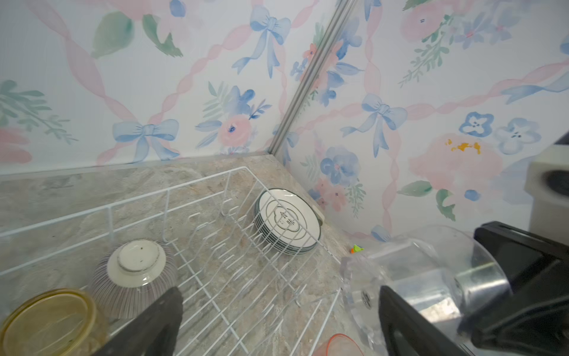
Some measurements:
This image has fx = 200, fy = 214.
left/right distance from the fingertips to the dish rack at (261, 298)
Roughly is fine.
0.03 metres to the left

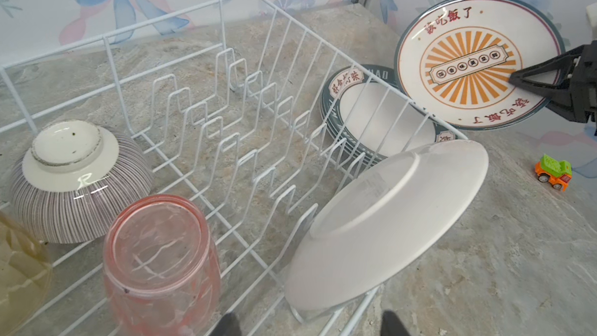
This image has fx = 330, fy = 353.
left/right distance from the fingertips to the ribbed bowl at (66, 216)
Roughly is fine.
0.19 metres to the left

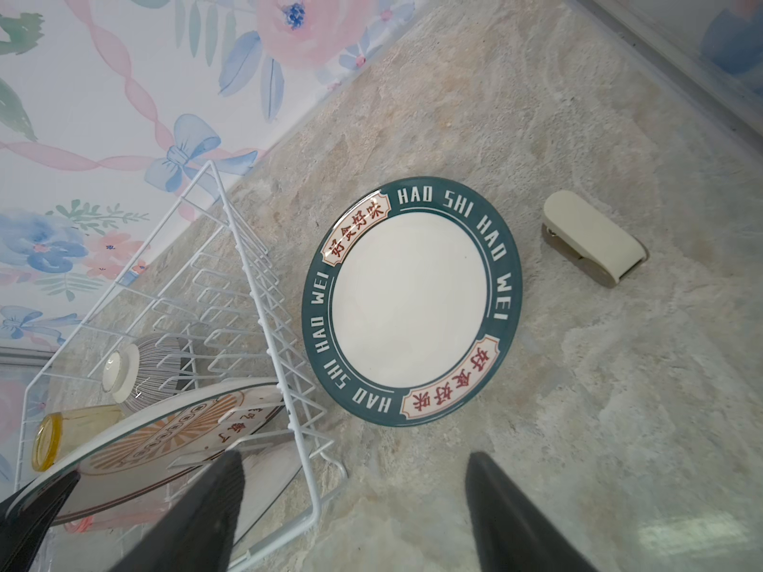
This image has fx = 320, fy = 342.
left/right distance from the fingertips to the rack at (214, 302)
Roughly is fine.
0.20 metres to the left

